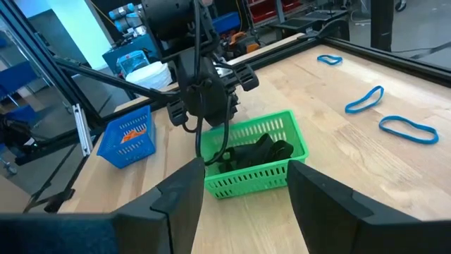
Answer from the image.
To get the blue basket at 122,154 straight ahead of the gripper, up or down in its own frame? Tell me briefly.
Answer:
It's down in the gripper's frame.
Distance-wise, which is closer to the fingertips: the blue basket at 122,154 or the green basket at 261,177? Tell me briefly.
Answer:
The green basket is the nearer one.
